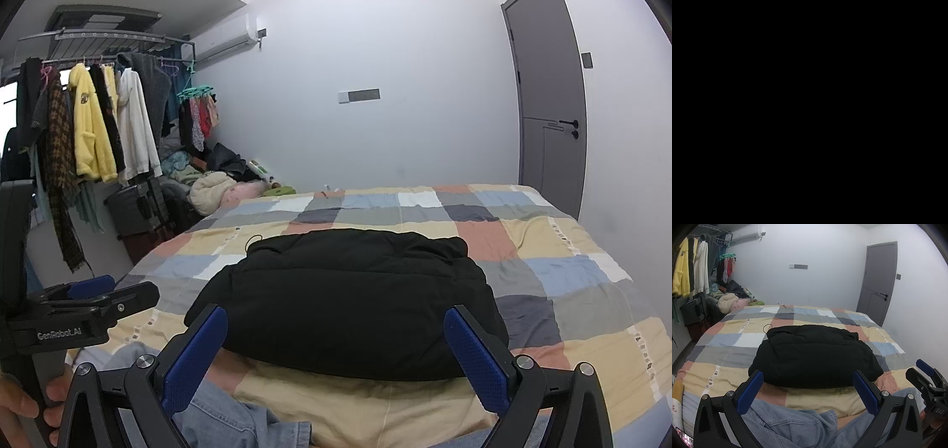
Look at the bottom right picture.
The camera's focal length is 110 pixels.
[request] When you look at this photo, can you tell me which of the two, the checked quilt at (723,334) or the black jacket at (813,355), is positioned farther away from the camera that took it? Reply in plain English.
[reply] Comparing the black jacket at (813,355) and the checked quilt at (723,334), the more distant object is the checked quilt.
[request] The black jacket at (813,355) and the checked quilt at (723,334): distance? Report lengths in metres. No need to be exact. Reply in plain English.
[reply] Measured in 3D, the distance from the black jacket at (813,355) to the checked quilt at (723,334) is 0.72 metres.
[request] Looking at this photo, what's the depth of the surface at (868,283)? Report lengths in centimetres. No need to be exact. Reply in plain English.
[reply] The surface at (868,283) is at a depth of 171 centimetres.
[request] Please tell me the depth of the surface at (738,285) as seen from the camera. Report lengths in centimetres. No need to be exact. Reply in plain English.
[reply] The z-distance from the camera to the surface at (738,285) is 160 centimetres.
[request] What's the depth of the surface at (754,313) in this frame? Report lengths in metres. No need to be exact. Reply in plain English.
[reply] In camera coordinates, the surface at (754,313) has a depth of 0.95 metres.
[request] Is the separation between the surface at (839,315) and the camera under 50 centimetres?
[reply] No.
